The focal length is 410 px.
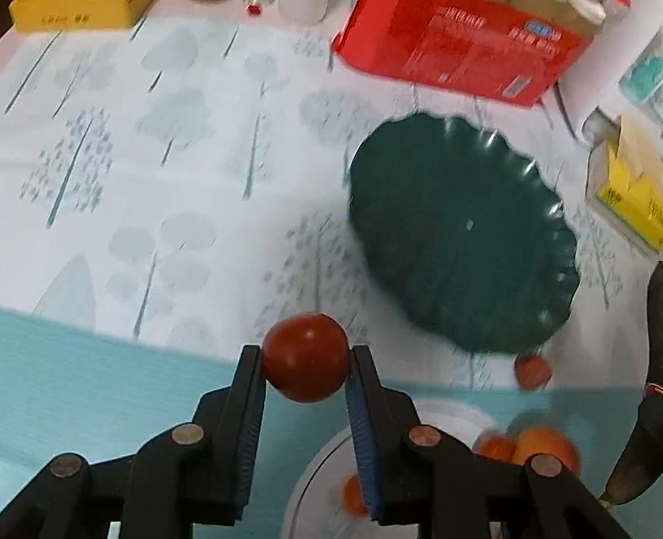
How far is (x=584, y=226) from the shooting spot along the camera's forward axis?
40.6cm

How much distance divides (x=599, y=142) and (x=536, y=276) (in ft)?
0.932

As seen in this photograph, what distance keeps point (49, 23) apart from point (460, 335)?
566 mm

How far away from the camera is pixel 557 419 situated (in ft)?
0.999

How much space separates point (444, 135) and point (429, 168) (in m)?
0.043

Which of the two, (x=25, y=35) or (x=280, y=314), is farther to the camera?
(x=25, y=35)

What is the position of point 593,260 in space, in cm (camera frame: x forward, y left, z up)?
(38.9, -29.7, 0.8)

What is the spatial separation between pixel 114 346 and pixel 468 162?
1.162 feet

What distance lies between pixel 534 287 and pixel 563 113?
333mm

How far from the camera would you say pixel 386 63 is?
0.393 metres

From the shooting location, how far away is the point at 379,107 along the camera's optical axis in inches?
15.63

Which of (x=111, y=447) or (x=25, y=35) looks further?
(x=25, y=35)

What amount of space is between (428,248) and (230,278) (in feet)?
0.535

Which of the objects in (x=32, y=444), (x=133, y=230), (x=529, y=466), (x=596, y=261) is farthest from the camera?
(x=596, y=261)

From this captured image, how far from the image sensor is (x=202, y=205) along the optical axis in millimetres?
305

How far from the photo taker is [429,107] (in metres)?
0.417

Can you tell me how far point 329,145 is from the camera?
1.177 feet

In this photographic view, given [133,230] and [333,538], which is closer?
[333,538]

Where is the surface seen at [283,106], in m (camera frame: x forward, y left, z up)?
(0.366, 0.045, 0.157)

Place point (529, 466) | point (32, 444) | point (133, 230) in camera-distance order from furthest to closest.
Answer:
point (133, 230), point (32, 444), point (529, 466)

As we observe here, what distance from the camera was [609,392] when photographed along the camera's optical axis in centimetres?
32.9

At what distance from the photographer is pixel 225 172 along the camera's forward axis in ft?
1.054

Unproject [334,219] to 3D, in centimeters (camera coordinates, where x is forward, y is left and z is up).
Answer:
(32.8, -0.3, 4.1)
